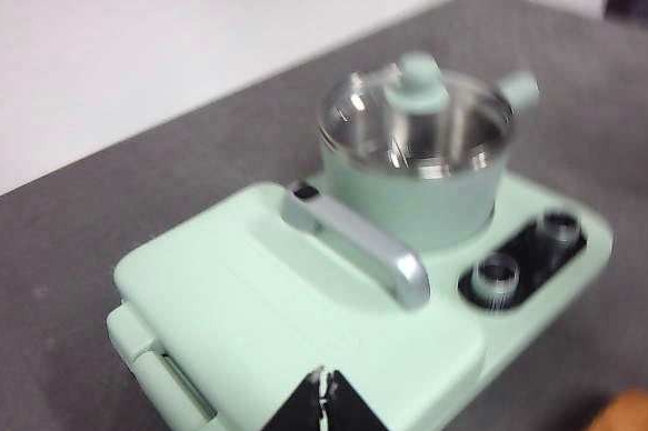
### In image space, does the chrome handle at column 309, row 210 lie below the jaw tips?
No.

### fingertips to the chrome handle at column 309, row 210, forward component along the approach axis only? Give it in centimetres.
About 25.9 cm.

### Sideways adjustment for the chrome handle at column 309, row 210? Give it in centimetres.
Close to 1.2 cm left.

